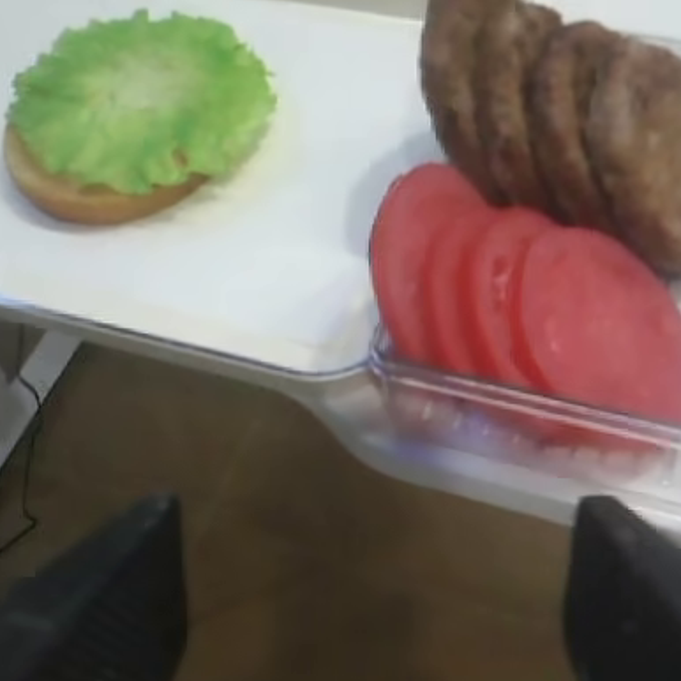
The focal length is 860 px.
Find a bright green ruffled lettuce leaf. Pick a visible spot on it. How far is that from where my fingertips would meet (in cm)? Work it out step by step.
Where the fingertips would meet: pixel (375, 557), depth ≈ 12.2 cm
Bright green ruffled lettuce leaf: pixel (140, 94), depth ≈ 39.6 cm
Forward = object depth - fingertip depth = 39.6 - 12.2 = 27.4 cm
Right of the fingertips ≈ -10.8 cm
Down from the fingertips ≈ -15.6 cm
Total distance = √(forward² + right² + down²) = √(27.4² + (-10.8)² + (-15.6)²) = 33.3 cm
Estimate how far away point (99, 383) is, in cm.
140.0
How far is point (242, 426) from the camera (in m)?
1.340
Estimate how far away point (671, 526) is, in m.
0.292
